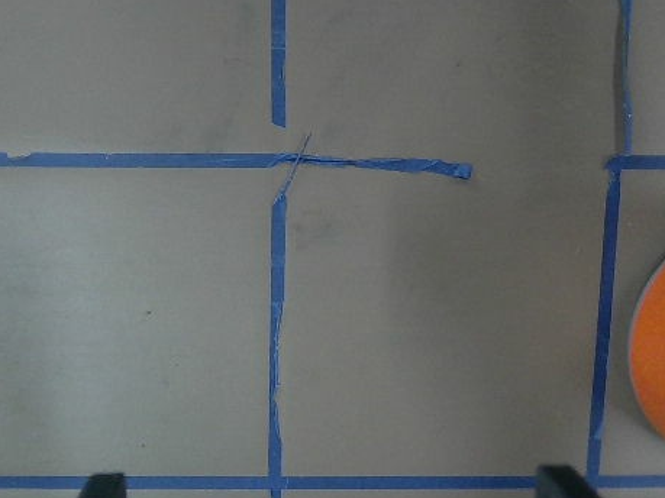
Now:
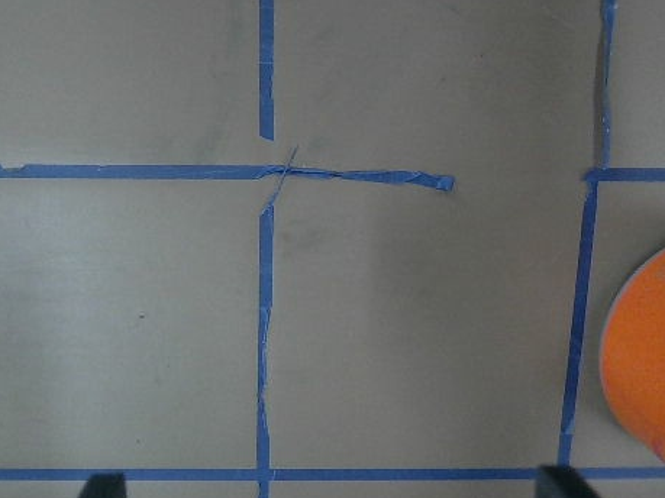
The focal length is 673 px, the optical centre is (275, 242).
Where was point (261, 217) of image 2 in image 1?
[273, 207]
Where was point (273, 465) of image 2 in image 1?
[285, 472]
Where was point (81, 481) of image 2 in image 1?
[82, 484]
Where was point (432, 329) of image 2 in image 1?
[452, 325]
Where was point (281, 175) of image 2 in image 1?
[294, 164]
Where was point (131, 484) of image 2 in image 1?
[134, 493]
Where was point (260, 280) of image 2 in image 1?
[271, 273]
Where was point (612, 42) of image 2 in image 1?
[630, 26]
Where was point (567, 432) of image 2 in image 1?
[596, 436]
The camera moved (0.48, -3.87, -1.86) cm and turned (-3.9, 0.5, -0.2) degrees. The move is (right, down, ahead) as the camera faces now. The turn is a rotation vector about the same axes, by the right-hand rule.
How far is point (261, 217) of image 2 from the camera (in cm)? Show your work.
In image 1: (273, 207)
Lens distortion: small
With the camera's turn undone = (273, 207) rotated by (3.9, -0.5, 0.2) degrees = (267, 161)
Parallax in y = 161 - 217 = -56 px
Pixels from centre = 161 - 242 = -81 px
Depth = (focal length * move down - pixels from centre * move ahead) / parallax = (673 * (-3.87) - (-81) * (-1.86)) / (-56) = (-2604.51 - 150.66) / (-56) = -2755.17 / (-56) = 49.2 cm
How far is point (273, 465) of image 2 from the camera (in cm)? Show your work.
In image 1: (285, 472)
Lens distortion: small
With the camera's turn undone = (285, 472) rotated by (3.9, -0.5, 0.2) degrees = (278, 422)
Parallax in y = 422 - 465 = -43 px
Pixels from centre = 422 - 242 = 180 px
Depth = (focal length * move down - pixels from centre * move ahead) / parallax = (673 * (-3.87) - 180 * (-1.86)) / (-43) = (-2604.51 - (-334.8)) / (-43) = -2269.71 / (-43) = 52.8 cm
